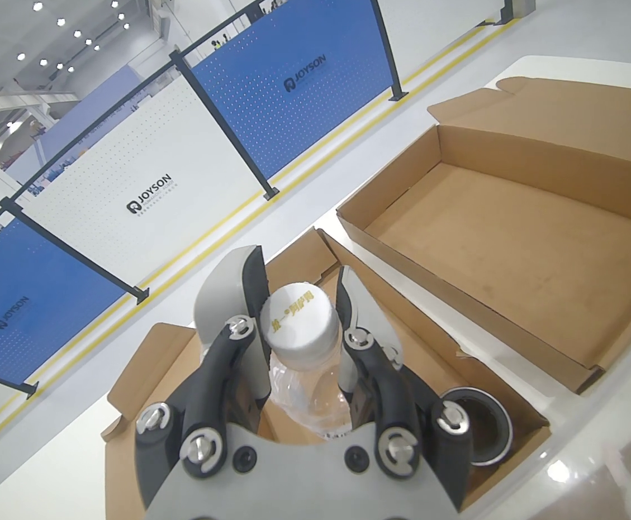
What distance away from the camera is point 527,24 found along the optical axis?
227.8 cm

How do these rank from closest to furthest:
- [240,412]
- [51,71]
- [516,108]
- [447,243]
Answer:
[240,412] → [447,243] → [516,108] → [51,71]

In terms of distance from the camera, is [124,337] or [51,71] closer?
[124,337]

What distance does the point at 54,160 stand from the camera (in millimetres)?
1680

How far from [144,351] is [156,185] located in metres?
1.99

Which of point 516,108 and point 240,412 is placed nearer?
point 240,412

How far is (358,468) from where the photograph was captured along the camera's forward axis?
0.189 feet

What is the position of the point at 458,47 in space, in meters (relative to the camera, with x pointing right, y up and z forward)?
(1.350, 2.015, 2.538)

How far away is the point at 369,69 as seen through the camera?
2265 mm

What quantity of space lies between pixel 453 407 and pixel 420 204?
1.272 ft

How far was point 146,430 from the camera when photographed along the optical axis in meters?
0.07

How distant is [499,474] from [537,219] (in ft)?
0.98

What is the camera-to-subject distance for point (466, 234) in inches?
13.93

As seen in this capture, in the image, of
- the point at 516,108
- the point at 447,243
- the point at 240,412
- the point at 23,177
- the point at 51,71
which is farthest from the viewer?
the point at 51,71

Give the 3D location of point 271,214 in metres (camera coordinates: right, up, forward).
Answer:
(-0.355, 0.363, 2.162)

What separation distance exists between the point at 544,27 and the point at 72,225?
4062 millimetres

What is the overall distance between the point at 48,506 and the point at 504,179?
88.6 centimetres

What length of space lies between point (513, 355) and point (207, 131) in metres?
2.22

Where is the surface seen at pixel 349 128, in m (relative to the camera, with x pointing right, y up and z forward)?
(0.308, 1.184, 2.454)

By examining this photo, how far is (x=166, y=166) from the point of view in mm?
1921

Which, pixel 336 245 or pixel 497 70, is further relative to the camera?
pixel 497 70

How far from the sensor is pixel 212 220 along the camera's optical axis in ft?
7.56

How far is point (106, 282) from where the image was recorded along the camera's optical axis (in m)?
2.11
